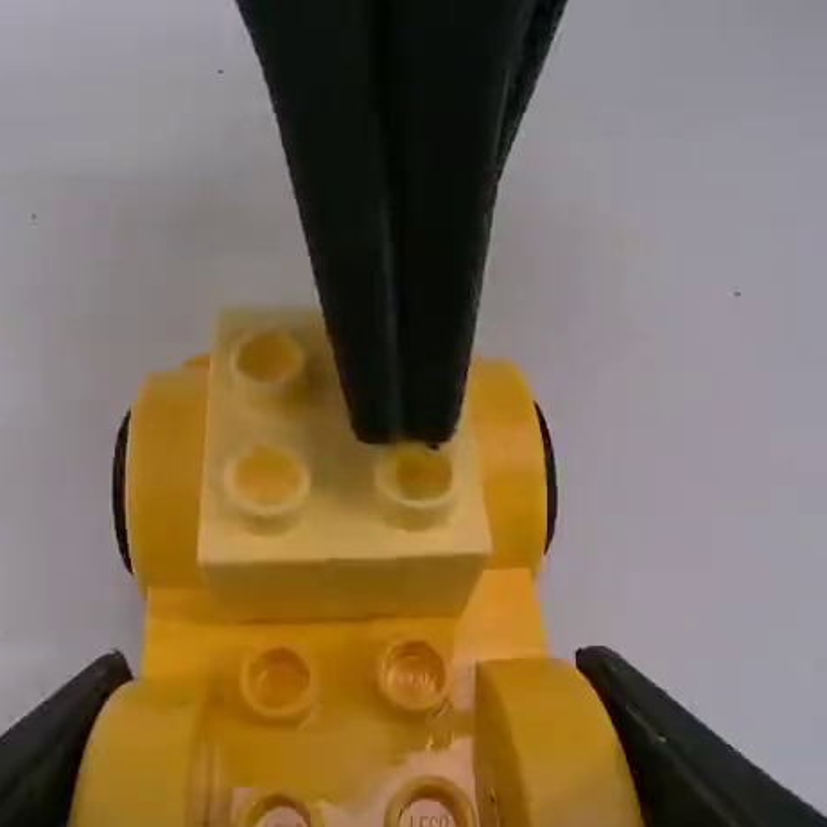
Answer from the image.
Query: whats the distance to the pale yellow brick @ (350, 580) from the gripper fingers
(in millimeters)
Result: The fingertips are 23 mm from the pale yellow brick @ (350, 580).
